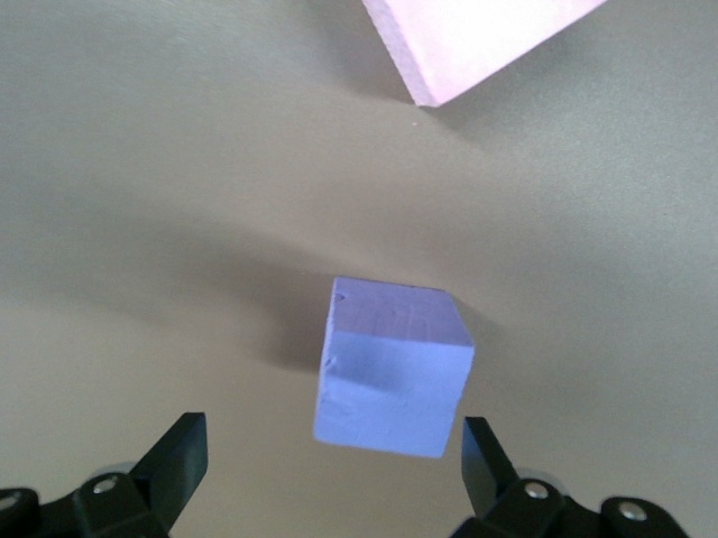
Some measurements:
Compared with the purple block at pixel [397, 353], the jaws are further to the left in the image.
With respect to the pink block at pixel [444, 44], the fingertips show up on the left side of the frame.
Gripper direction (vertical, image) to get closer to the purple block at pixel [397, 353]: up.
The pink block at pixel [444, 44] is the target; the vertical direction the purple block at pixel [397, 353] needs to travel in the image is up.
